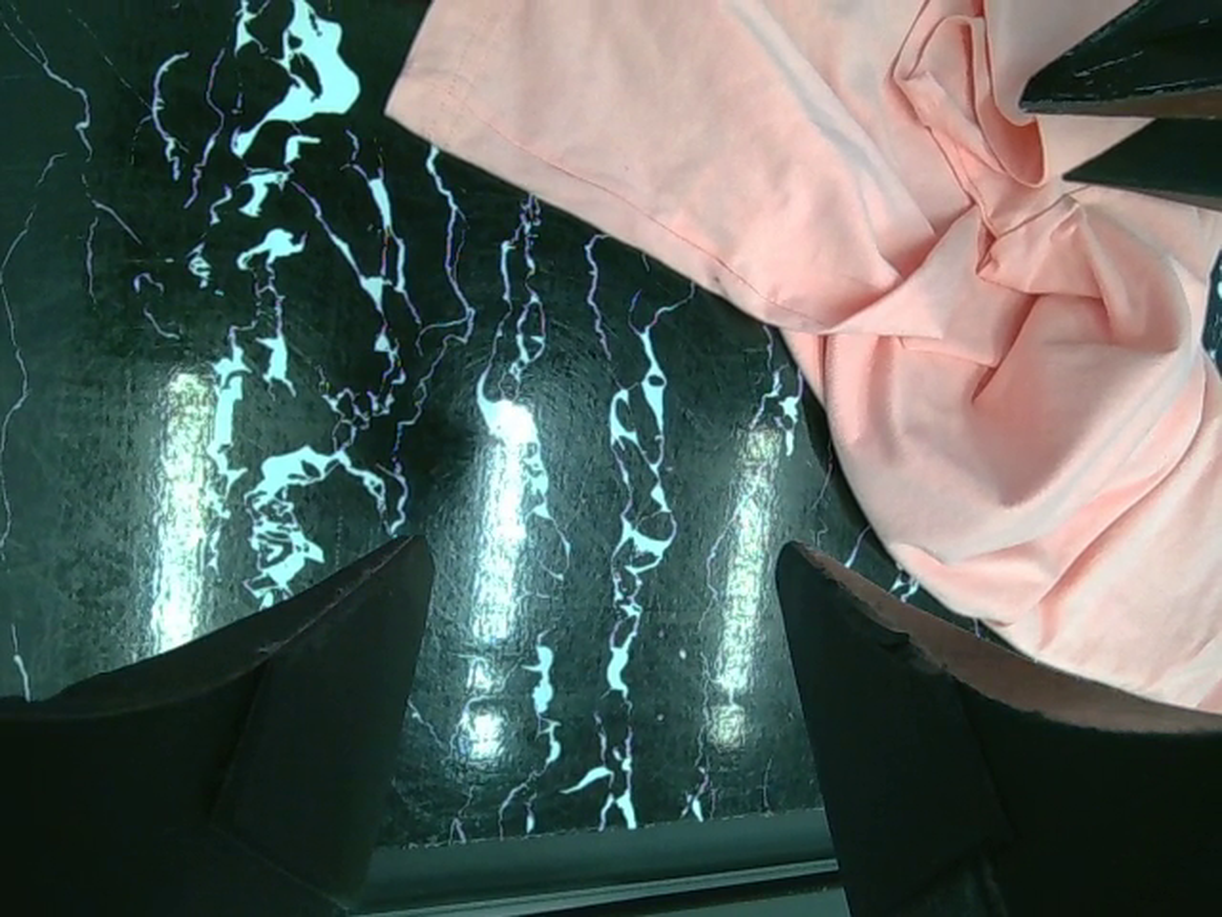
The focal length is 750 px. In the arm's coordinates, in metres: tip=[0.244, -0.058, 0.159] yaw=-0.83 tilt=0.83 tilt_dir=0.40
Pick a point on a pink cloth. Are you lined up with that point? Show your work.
Pink cloth: at (833, 161)
Going straight down, the gripper lands at: (473, 479)
Offset right in the image ≈ 0.155 m
Offset up in the image ≈ 0.136 m
Image right, in the arm's axes = (cos(yaw), sin(yaw)) = (cos(-0.83), sin(-0.83)) = (0.675, -0.738)
Image up, in the arm's axes = (-sin(yaw), cos(yaw)) = (0.738, 0.675)
Move = offset right × image right + offset up × image up = 0.155 × (0.675, -0.738) + 0.136 × (0.738, 0.675) = (0.205, -0.023) m
Target = tip + move = (0.244, -0.058) + (0.205, -0.023) = (0.449, -0.081) m
Length of the move = √(0.205² + (-0.023)²) = 0.206 m
Lined up (within 0.02 m)? 0.206 ≥ 0.02, so no
